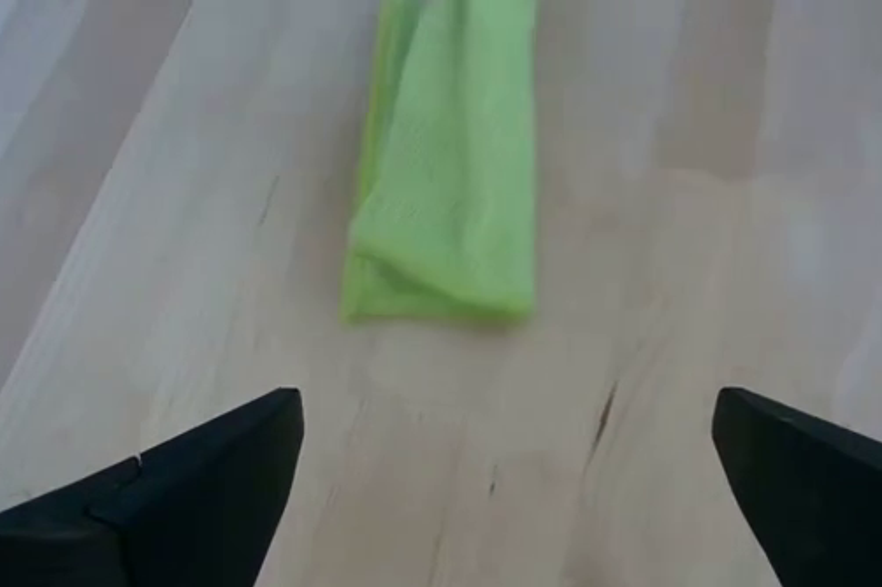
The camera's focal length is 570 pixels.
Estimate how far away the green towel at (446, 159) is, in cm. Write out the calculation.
Physical size ≈ 7.3 cm
Opposite edges: (360, 158), (532, 161)
Size in the image = sqrt((532 - 360)^2 + (161 - 158)^2) = 172 px
Depth = focal length * physical size / size in the image = 570 * 7.3 / 172 = 24.2 cm
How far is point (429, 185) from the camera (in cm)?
23.0
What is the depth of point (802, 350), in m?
0.237
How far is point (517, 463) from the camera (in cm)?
21.8
